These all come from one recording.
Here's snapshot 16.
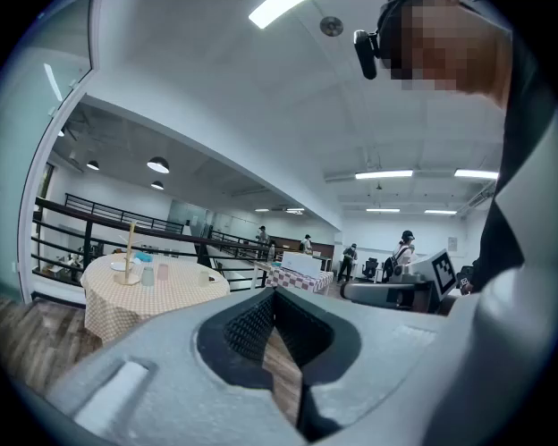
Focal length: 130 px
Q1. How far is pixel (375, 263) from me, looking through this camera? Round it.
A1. It's 469 cm away.

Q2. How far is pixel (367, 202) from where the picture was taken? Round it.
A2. Roughly 517 cm from the viewpoint.

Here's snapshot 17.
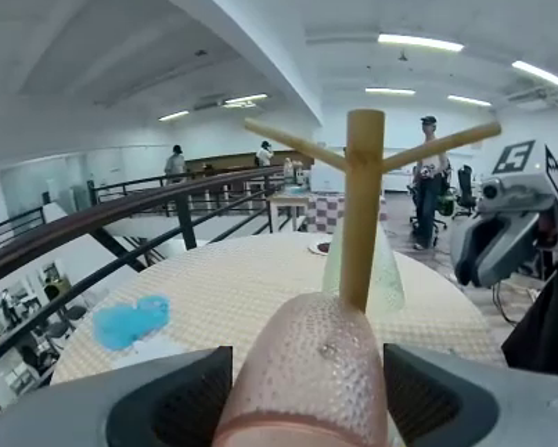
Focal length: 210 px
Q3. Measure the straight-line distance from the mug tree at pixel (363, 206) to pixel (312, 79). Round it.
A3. 543 cm

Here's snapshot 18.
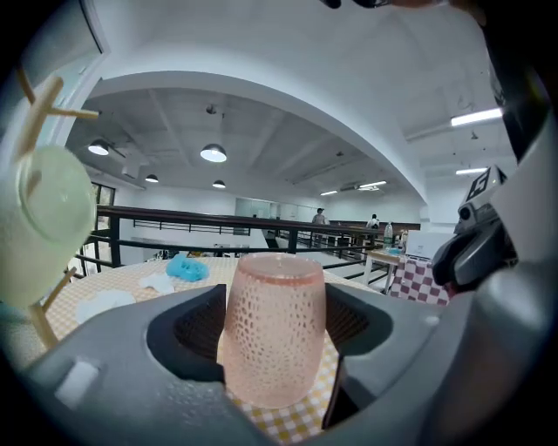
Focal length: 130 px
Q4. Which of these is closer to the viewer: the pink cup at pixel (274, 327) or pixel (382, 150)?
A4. Pretty sure it's the pink cup at pixel (274, 327).

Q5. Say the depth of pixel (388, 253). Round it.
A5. That's 108 cm.

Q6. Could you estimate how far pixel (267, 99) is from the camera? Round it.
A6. That's 102 cm.

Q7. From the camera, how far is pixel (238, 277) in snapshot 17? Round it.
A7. 60 cm from the camera.

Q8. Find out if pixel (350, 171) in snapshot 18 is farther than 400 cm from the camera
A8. yep

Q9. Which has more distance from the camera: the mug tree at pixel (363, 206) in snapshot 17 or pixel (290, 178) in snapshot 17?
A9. The more distant is pixel (290, 178) in snapshot 17.

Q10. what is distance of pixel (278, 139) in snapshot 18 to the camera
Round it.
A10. That's 381 cm.

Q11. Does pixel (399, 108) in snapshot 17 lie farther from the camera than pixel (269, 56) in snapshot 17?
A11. yep

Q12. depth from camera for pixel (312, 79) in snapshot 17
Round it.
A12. About 436 cm.

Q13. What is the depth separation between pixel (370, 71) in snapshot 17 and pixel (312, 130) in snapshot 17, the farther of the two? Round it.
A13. About 178 cm further away.

